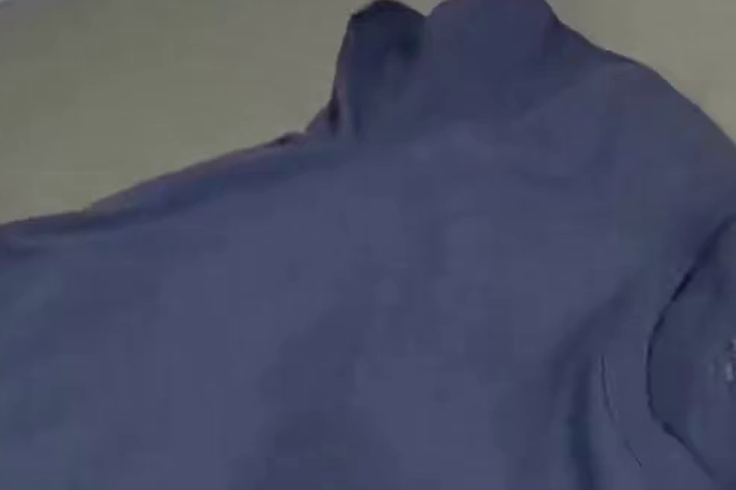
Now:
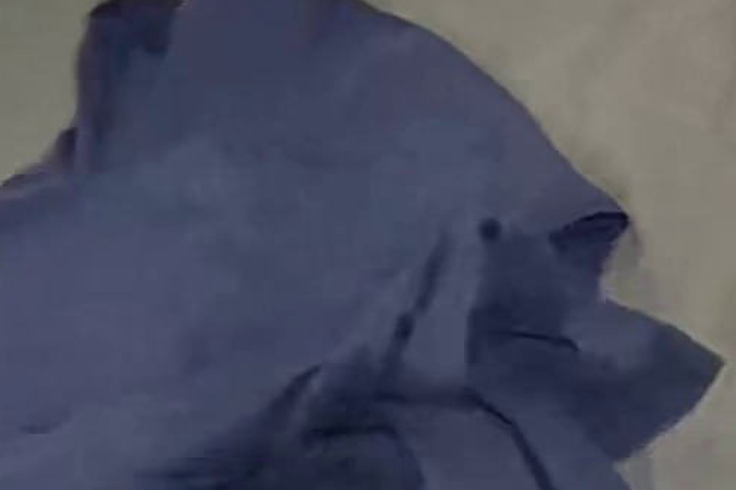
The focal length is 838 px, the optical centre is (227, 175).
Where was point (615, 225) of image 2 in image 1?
out of view
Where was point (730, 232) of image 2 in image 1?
out of view
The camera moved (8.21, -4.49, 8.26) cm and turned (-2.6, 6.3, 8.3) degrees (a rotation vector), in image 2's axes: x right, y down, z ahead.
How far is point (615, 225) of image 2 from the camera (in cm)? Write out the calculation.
Same point in image 1: out of view, so can't triangulate
Depth ≈ 27.0 cm
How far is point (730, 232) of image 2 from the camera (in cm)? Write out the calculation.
Same point in image 1: out of view, so can't triangulate
Depth ≈ 25.0 cm
